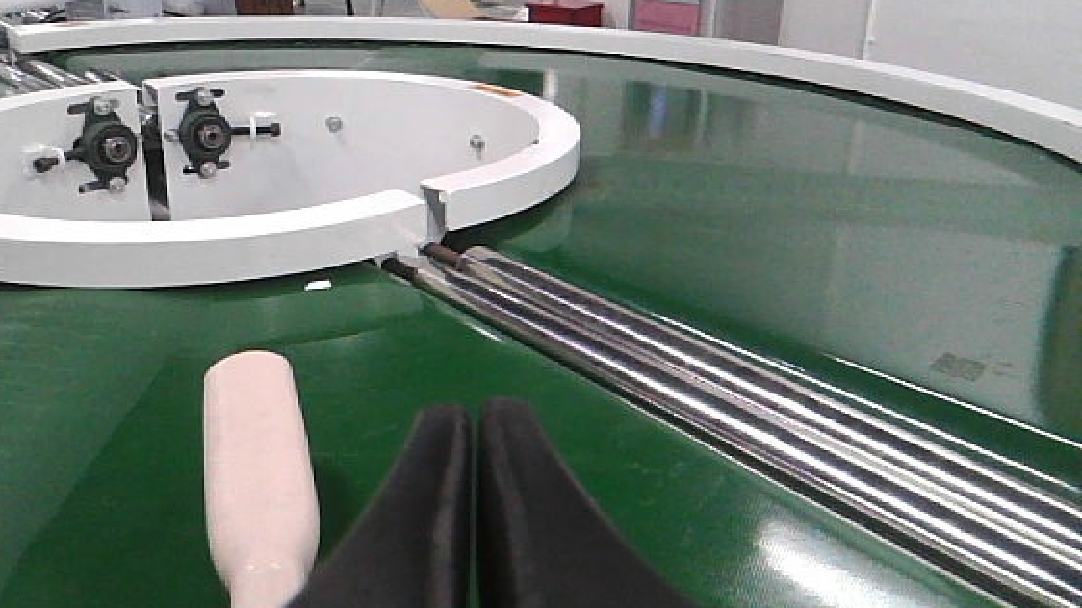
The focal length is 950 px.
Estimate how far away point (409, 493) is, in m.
0.093
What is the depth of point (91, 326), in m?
0.578
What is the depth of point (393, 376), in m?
0.525
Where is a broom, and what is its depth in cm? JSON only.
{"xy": [260, 478], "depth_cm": 33.3}
